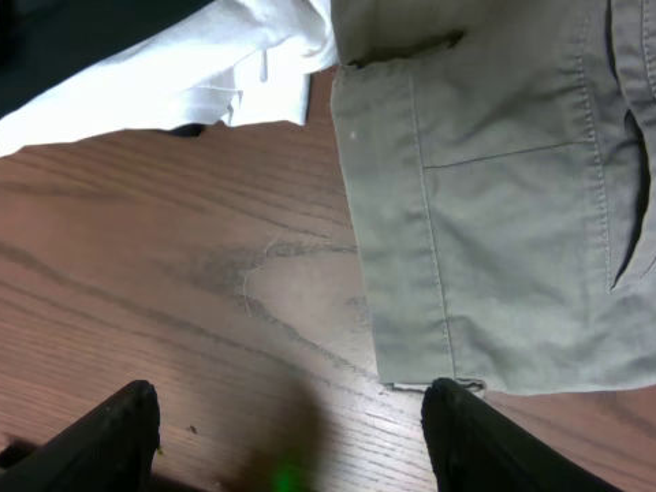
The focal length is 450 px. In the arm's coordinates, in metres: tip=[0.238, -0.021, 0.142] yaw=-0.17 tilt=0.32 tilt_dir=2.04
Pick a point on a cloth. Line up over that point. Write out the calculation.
Cloth: at (532, 135)
Going straight down, the gripper lands at: (344, 251)
Offset right in the image ≈ 0.086 m
Offset up in the image ≈ 0.062 m
Image right, in the arm's axes = (cos(yaw), sin(yaw)) = (cos(-0.17), sin(-0.17)) = (0.986, -0.169)
Image up, in the arm's axes = (-sin(yaw), cos(yaw)) = (0.169, 0.986)
Move = offset right × image right + offset up × image up = 0.086 × (0.986, -0.169) + 0.062 × (0.169, 0.986) = (0.095, 0.047) m
Goal = tip + move = (0.238, -0.021) + (0.095, 0.047) = (0.333, 0.026) m
Length of the move = √(0.095² + 0.047²) = 0.106 m
Already lined up (within 0.02 m)? 0.106 ≥ 0.02, so no
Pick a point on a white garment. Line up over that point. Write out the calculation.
White garment: at (223, 67)
Going straight down, the gripper lands at: (344, 251)
Offset right in the image ≈ -0.051 m
Offset up in the image ≈ 0.089 m
Image right, in the arm's axes = (cos(yaw), sin(yaw)) = (cos(-0.17), sin(-0.17)) = (0.986, -0.169)
Image up, in the arm's axes = (-sin(yaw), cos(yaw)) = (0.169, 0.986)
Move = offset right × image right + offset up × image up = -0.051 × (0.986, -0.169) + 0.089 × (0.169, 0.986) = (-0.035, 0.096) m
Goal = tip + move = (0.238, -0.021) + (-0.035, 0.096) = (0.203, 0.075) m
Length of the move = √((-0.035)² + 0.096²) = 0.102 m
Already lined up (within 0.02 m)? 0.102 ≥ 0.02, so no
